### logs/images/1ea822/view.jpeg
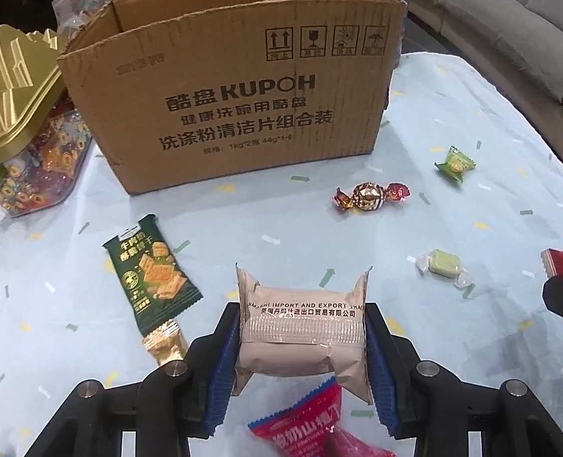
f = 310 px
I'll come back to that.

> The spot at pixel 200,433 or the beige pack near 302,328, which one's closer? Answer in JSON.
{"value": "spot at pixel 200,433"}
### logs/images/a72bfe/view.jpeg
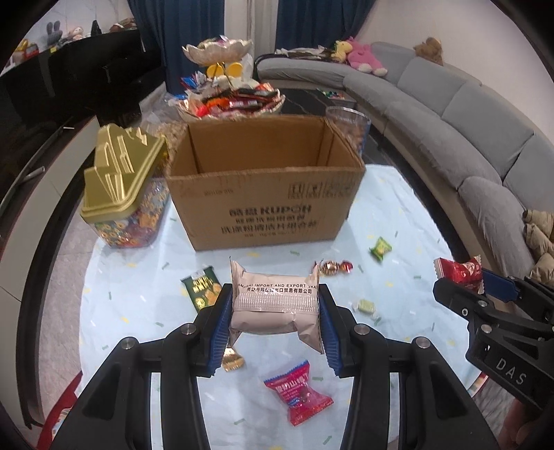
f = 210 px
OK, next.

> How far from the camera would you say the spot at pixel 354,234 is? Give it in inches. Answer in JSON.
{"value_in": 14.0}
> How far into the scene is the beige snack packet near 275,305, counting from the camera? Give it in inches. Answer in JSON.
{"value_in": 3.8}
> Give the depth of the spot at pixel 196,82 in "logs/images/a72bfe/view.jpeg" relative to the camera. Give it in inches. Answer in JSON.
{"value_in": 26.9}
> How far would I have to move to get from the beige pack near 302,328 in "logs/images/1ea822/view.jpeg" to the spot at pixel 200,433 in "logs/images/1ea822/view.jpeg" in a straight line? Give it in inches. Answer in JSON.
{"value_in": 1.8}
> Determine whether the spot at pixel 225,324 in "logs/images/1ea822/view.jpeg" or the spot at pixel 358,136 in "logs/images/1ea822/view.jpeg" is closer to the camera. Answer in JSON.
{"value": "spot at pixel 225,324 in \"logs/images/1ea822/view.jpeg\""}
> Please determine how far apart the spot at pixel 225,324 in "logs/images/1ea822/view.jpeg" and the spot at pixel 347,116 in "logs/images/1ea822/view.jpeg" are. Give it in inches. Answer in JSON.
{"value_in": 7.5}
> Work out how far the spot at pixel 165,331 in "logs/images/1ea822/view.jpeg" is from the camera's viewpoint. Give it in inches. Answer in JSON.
{"value_in": 7.6}
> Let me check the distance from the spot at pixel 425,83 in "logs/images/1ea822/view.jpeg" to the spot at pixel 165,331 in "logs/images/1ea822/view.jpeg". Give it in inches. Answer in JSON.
{"value_in": 15.8}
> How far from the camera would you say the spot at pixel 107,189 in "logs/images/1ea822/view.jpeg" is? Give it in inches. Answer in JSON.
{"value_in": 10.7}
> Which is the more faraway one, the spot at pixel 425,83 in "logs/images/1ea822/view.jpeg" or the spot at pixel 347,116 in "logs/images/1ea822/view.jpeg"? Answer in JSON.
{"value": "spot at pixel 425,83 in \"logs/images/1ea822/view.jpeg\""}
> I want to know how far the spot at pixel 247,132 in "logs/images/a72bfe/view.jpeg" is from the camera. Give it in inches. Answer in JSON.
{"value_in": 12.3}
